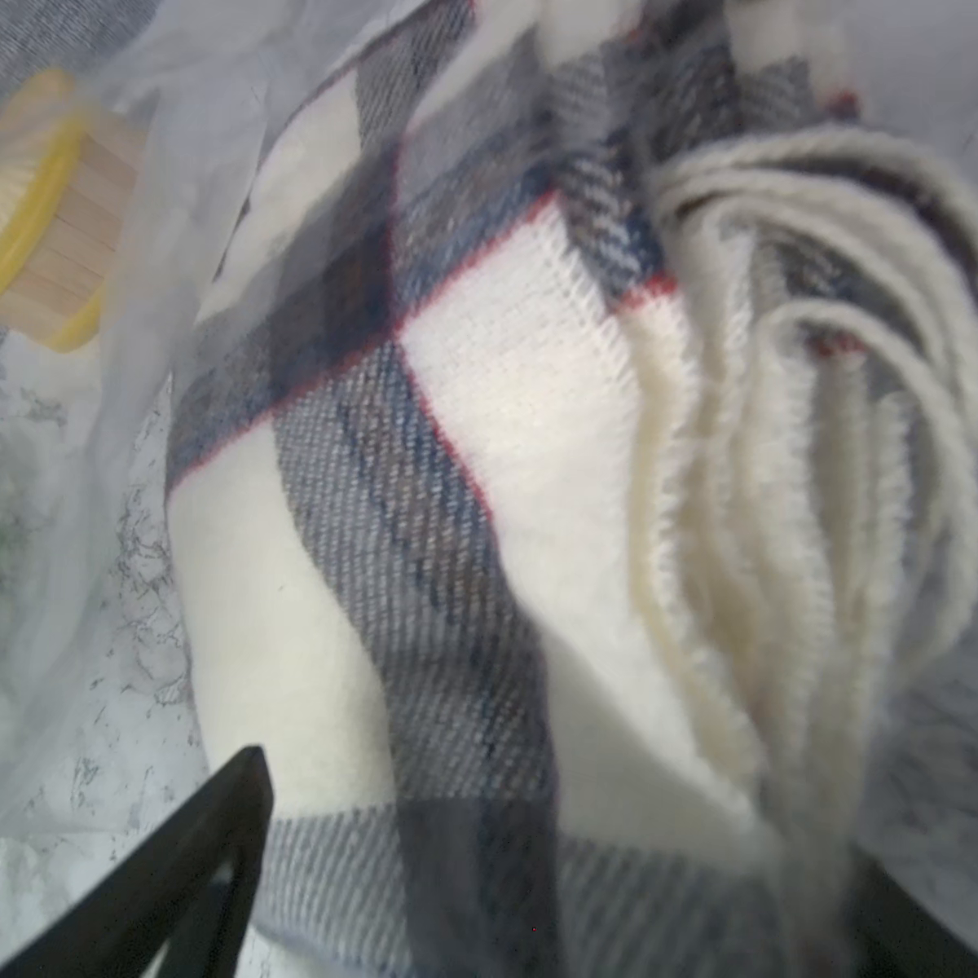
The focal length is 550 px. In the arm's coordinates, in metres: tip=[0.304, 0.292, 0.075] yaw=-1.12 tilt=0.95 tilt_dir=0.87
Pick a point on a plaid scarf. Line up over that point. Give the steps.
Plaid scarf: at (499, 407)
Where the gripper would land: (623, 765)
Error right in the picture ≈ 0.009 m, ignoring height (the point only appears left of the landing spot because of the viewpoint)
Error up in the picture ≈ 0.059 m
Picture right, in the arm's axes = (cos(yaw), sin(yaw)) = (cos(-1.12), sin(-1.12)) = (0.436, -0.900)
Picture up, in the arm's axes = (-sin(yaw), cos(yaw)) = (0.900, 0.436)
Move = error right × picture right + error up × picture up = 0.009 × (0.436, -0.900) + 0.059 × (0.900, 0.436) = (0.057, 0.018) m
Target = tip + move = (0.304, 0.292) + (0.057, 0.018) = (0.361, 0.310) m
Distance to move = √(0.057² + 0.018²) = 0.060 m
Already lined up (within 0.02 m)? 0.060 ≥ 0.02, so no
